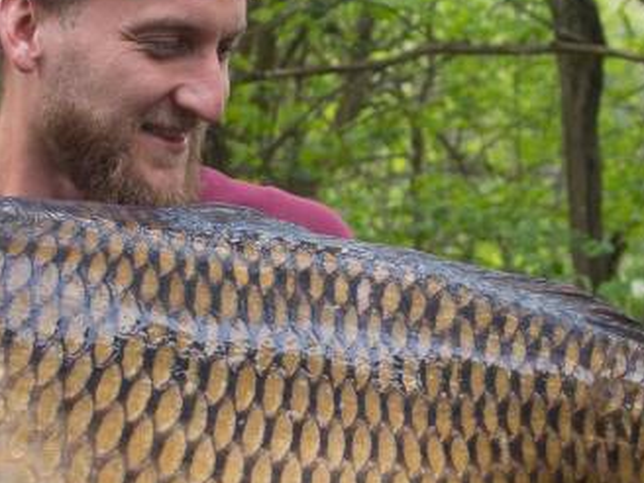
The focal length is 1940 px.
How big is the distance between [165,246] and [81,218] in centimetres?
6

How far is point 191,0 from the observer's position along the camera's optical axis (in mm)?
1832

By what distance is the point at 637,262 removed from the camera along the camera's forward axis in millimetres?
6358

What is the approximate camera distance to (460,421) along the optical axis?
147cm

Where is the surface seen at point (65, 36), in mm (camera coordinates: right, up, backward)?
(-246, 197, -1864)

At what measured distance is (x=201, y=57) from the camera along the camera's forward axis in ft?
6.06

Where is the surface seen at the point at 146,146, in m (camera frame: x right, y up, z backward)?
(-0.17, 0.09, -1.83)

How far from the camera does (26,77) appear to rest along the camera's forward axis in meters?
1.89

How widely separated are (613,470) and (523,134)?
20.1ft

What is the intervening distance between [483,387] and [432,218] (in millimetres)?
4284

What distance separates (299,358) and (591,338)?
268 millimetres

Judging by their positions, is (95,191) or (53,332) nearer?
(53,332)

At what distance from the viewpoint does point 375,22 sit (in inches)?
225

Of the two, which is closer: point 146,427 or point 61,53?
point 146,427

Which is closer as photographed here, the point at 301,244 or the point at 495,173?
the point at 301,244

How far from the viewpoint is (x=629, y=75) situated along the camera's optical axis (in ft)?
28.2

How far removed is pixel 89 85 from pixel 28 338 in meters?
0.55

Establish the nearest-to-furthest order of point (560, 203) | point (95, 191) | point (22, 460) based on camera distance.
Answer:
point (22, 460) → point (95, 191) → point (560, 203)

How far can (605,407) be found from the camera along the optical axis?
153cm

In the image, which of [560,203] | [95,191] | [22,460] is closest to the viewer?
[22,460]

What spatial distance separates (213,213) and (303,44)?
12.7 ft

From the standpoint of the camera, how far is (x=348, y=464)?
139 centimetres

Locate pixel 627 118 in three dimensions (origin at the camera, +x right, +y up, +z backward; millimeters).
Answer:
(1283, 515, -8208)
